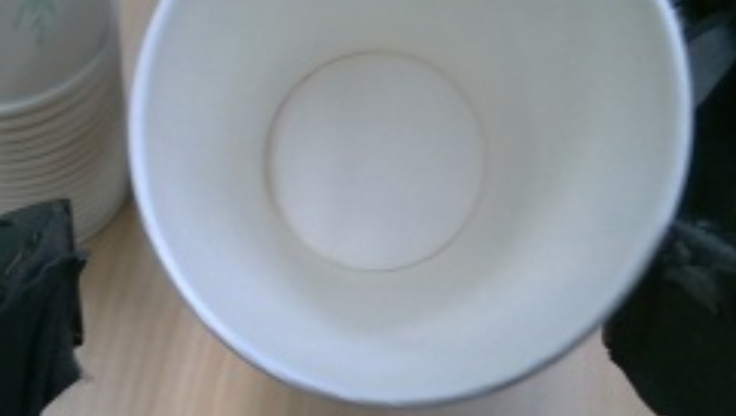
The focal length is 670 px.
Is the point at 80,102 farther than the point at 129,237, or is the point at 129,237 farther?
the point at 129,237

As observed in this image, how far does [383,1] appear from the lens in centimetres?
10.1

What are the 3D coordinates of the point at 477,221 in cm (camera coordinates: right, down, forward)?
(1.8, 0.2, 11.7)

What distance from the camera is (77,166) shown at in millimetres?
205

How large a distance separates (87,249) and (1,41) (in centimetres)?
11.7

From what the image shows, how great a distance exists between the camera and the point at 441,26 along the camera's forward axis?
0.103 meters

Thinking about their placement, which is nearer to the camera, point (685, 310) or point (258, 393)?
point (685, 310)

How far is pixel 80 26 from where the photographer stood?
0.537 ft

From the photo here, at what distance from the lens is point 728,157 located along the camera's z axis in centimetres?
39.0

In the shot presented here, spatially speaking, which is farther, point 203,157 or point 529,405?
point 529,405

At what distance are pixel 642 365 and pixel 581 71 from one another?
4.2 cm

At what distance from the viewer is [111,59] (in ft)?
0.609

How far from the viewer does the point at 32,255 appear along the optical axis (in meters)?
0.079

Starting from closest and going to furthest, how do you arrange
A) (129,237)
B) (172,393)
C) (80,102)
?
(80,102) < (172,393) < (129,237)

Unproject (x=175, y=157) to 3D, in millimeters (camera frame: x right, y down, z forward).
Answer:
(-26, -7, 88)

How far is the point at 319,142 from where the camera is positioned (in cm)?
11.9

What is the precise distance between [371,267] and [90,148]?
12.2 centimetres

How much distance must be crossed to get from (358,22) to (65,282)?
0.192 feet

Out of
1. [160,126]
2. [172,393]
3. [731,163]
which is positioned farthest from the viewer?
[731,163]

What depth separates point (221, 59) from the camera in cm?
9.3

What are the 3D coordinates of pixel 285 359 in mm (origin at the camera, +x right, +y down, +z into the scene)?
(-10, 19, 81)
